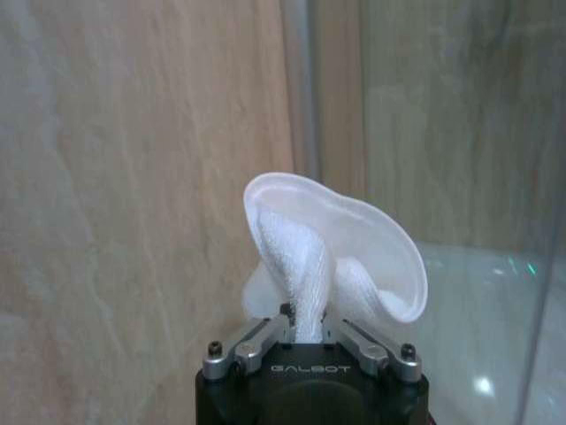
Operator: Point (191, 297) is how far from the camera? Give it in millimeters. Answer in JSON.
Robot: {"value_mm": 294}
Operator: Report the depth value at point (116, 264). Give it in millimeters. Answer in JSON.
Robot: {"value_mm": 218}
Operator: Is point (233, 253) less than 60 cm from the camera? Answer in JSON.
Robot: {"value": true}
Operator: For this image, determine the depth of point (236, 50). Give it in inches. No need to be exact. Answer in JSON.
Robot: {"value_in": 13}
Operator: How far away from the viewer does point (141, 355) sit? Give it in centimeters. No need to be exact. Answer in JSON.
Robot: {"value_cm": 24}
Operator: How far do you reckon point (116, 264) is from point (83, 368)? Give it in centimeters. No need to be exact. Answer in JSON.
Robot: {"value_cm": 6}
